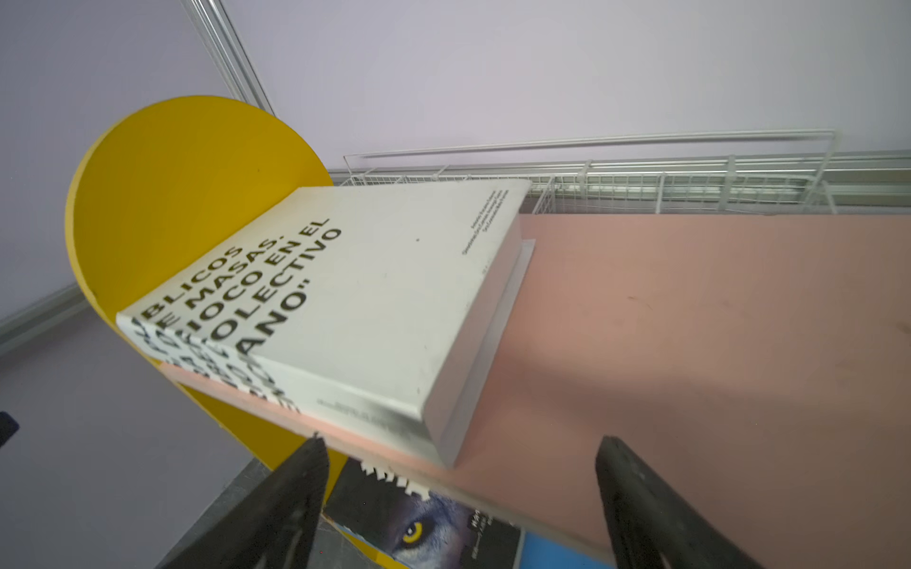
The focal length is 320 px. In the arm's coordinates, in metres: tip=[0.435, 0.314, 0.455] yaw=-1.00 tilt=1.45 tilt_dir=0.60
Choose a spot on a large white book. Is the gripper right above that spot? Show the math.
Large white book: at (333, 313)
Where the gripper would land: (479, 514)
Gap right in the picture ≈ -0.057 m
Gap up in the picture ≈ 0.065 m
Picture right, in the arm's axes = (cos(yaw), sin(yaw)) = (cos(-1.00), sin(-1.00)) = (0.540, -0.841)
Picture up, in the arm's axes = (-sin(yaw), cos(yaw)) = (0.841, 0.540)
Move = gap right × picture right + gap up × picture up = -0.057 × (0.540, -0.841) + 0.065 × (0.841, 0.540) = (0.024, 0.083) m
Target = tip + move = (0.435, 0.314) + (0.024, 0.083) = (0.459, 0.397) m
Distance to move = √(0.024² + 0.083²) = 0.086 m
Lined up (within 0.02 m)? 0.086 ≥ 0.02, so no
